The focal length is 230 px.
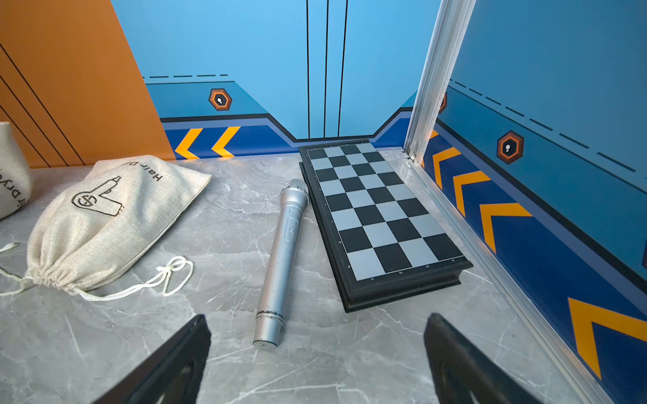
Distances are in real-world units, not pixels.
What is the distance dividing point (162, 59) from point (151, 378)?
0.522 m

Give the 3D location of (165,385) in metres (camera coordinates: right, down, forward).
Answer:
(-0.047, 0.056, 0.071)

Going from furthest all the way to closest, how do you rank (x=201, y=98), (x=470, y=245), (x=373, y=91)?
(x=373, y=91) > (x=201, y=98) > (x=470, y=245)

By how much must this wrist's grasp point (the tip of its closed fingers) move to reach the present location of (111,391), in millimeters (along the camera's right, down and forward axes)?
(-55, -2, -35)

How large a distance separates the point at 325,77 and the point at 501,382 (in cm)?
50.7

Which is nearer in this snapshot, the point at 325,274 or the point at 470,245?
the point at 325,274

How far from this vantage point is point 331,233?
12.11 inches

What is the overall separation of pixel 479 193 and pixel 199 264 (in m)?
0.477

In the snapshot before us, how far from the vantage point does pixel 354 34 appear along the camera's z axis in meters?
0.440

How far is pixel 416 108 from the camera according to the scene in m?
0.537

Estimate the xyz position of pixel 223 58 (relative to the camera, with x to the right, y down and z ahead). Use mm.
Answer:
(-179, -249, 438)

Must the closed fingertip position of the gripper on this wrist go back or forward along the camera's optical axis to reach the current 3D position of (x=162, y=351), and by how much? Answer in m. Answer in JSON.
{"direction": "back", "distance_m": 0.021}

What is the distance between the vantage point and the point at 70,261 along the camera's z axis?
0.844ft

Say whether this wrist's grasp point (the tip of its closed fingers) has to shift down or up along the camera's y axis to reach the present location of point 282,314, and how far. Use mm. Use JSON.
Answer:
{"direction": "down", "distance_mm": 67}

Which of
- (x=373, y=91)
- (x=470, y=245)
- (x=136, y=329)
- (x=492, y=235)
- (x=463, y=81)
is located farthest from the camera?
(x=373, y=91)

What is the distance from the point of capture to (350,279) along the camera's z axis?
257 millimetres

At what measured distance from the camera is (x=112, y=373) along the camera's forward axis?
224mm

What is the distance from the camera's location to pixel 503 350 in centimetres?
24.0

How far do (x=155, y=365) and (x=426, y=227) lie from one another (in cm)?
31.8

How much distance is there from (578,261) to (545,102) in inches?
7.49

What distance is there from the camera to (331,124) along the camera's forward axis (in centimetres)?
54.4

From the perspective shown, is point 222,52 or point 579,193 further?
point 222,52

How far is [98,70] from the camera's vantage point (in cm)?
42.3

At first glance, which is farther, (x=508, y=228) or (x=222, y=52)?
(x=222, y=52)

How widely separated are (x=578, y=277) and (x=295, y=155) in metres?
0.482

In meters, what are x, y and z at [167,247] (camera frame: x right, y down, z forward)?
(-0.220, 0.070, 0.336)

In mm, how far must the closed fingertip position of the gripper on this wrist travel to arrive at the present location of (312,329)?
182
